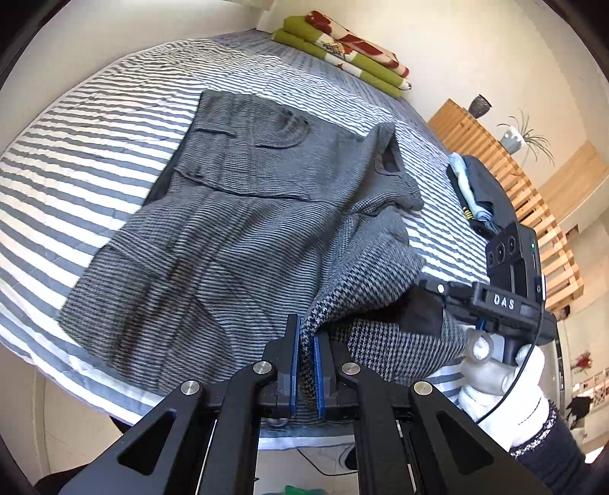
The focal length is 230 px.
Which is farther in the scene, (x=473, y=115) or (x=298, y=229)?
(x=473, y=115)

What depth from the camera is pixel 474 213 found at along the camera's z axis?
557 millimetres

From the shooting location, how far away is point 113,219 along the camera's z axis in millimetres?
180

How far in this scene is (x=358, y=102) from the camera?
70.5 cm

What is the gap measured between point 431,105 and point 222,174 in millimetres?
2203

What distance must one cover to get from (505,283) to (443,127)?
160.2 cm

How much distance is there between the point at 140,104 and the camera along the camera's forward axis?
10.56 inches

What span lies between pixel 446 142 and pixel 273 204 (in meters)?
1.514

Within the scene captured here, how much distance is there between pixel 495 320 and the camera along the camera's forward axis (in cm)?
15.1

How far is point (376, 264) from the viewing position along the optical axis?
0.130 meters

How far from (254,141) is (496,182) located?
84.0cm

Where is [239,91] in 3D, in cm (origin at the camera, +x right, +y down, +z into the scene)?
(-14.2, -36.3, 39.8)

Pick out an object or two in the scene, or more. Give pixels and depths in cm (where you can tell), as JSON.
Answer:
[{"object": "cream wall", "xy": [437, 34]}, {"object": "potted plant", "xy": [519, 135]}, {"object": "dark vase", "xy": [478, 104], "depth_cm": 99.4}]

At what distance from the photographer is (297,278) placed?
0.221m

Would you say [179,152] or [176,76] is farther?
[176,76]

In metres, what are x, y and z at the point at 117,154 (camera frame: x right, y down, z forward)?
(-0.246, -0.138, 0.211)

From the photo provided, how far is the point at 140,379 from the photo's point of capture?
0.125 m
